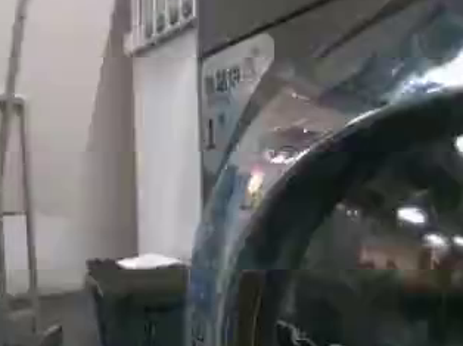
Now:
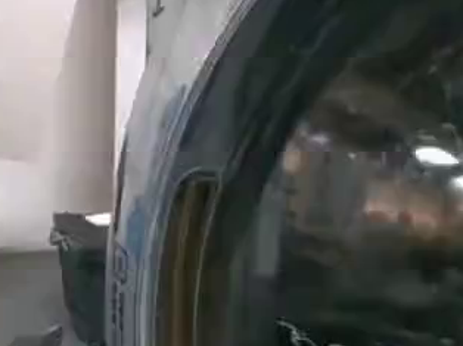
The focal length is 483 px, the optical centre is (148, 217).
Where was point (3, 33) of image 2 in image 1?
[39, 105]
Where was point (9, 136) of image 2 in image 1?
[48, 195]
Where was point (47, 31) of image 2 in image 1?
[77, 101]
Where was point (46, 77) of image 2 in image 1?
[77, 140]
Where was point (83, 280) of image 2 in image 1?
[120, 321]
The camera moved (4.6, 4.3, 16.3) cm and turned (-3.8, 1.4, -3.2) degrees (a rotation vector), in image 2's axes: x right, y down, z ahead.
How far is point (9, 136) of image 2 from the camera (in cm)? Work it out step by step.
In image 1: (48, 195)
Lens distortion: small
Corrected for the turn = (48, 195) rotated by (3.8, -1.4, 3.2) degrees = (37, 157)
Parallax in x = 37 - 9 = 28 px
Pixels from centre = 37 - 148 = -111 px
Depth = (focal length * move right - pixels from centre * move ahead) / parallax = (483 * 4.6 - (-111) * 16.3) / 28 = (2221.8 - (-1809.3)) / 28 = 4031.1 / 28 = 144.0 cm
